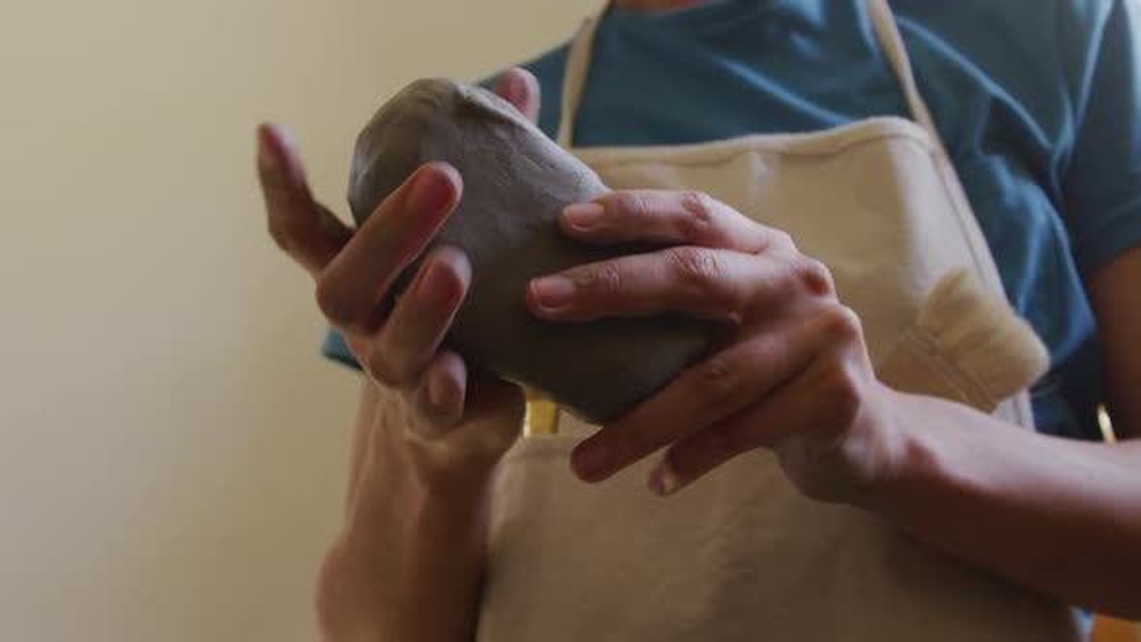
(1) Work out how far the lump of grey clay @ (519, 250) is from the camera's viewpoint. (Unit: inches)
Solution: about 20.8 in
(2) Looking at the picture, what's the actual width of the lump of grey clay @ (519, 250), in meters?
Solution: about 0.077 m
